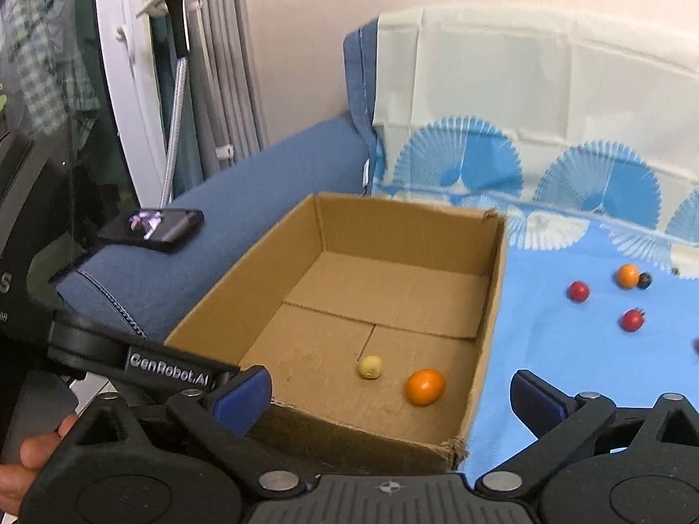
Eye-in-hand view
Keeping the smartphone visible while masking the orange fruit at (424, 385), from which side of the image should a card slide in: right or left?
Right
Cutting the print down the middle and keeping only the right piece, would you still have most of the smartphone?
No
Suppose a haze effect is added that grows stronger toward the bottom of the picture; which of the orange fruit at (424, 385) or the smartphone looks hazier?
The orange fruit
